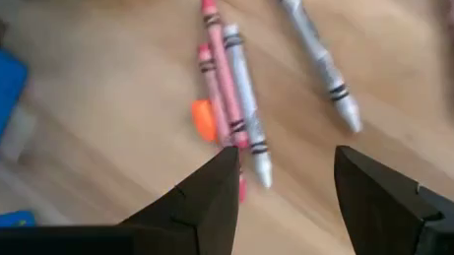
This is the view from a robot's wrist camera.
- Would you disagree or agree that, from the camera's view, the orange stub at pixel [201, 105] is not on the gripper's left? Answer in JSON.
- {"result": "disagree"}
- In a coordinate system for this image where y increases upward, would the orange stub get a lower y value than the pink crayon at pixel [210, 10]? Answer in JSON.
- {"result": "yes"}
